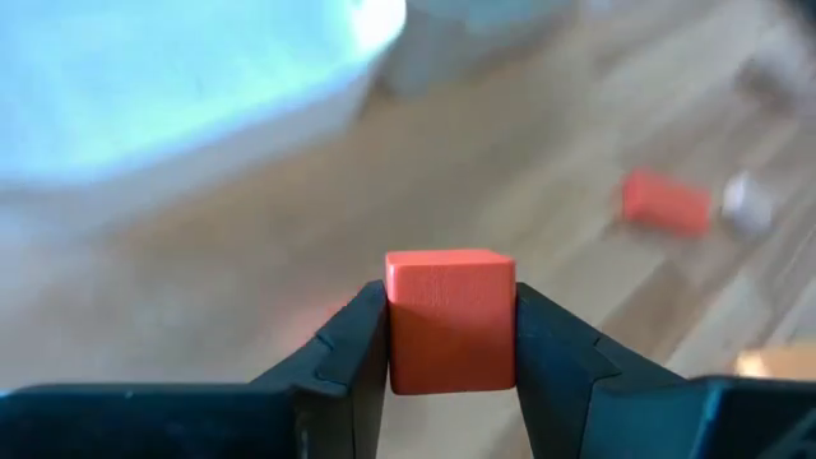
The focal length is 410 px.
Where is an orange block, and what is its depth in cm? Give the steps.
Pixel: (667, 204)
Opposite edges: (622, 191), (708, 215)
Size in pixels = sqrt((708 - 622)^2 + (215 - 191)^2) = 89 px
Real size: about 6.3 cm
Distance = focal length * real size / size in pixels = 410 * 6.3 / 89 = 29.0 cm
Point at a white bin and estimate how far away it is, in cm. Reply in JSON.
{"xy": [162, 91], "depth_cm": 22.2}
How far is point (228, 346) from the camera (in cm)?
19.1
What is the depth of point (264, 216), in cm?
21.6
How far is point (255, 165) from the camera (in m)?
0.221
